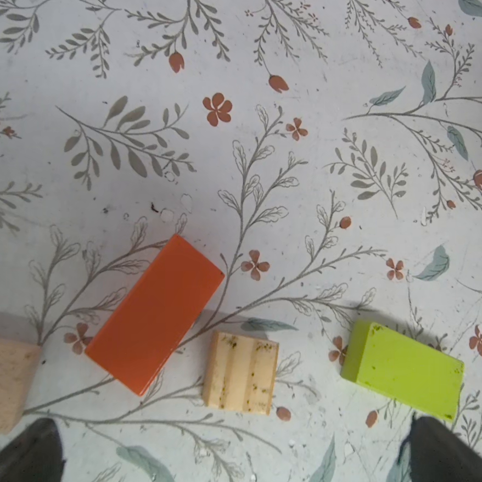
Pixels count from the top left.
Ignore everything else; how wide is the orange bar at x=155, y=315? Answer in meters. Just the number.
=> 0.029
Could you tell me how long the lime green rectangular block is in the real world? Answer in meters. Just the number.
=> 0.063
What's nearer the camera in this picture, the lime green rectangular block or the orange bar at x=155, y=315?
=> orange bar
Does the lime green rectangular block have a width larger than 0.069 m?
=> No
